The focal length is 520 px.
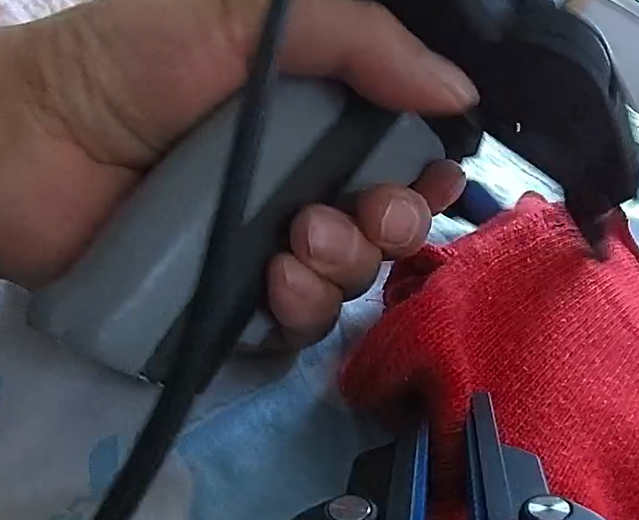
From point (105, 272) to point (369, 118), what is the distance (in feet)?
0.243

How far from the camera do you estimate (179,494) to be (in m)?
0.102

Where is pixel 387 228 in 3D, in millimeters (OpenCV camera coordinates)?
(16, -7, 120)

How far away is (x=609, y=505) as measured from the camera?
11.1 centimetres

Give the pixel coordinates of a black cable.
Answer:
(231, 215)

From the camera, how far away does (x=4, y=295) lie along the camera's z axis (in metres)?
0.130

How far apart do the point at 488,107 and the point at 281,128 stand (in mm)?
54

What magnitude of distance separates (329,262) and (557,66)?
7.2 centimetres

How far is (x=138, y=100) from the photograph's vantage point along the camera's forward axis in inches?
3.73

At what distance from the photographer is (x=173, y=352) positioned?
0.101 m

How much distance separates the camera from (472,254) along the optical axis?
16.3cm

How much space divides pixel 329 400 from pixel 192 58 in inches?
3.65

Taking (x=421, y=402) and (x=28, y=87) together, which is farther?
(x=421, y=402)

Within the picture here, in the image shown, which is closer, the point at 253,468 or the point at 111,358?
the point at 111,358

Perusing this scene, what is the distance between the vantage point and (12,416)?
4.12 inches

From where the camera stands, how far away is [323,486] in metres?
0.115

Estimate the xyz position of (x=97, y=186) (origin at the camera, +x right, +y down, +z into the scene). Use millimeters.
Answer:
(-46, -15, 98)

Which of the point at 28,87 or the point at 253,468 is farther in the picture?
the point at 253,468
